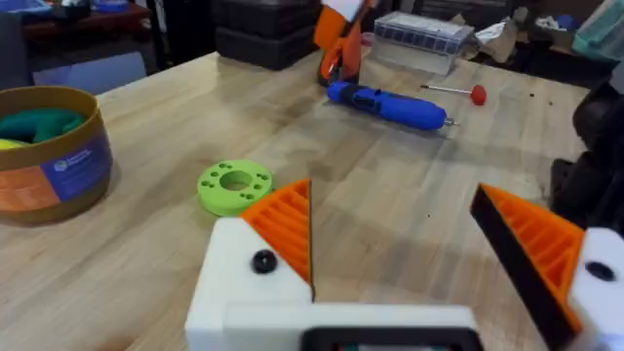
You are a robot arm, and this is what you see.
Query: How much distance separates the camera from the bucket? No need to be exact.
Result: 13 in.
Query: Figure out the length of the blue screwdriver. No need to be exact.
Result: 8 in.
Query: For a 2.9 in opening, is the blue screwdriver narrow enough? Reply YES or NO.
Result: YES.
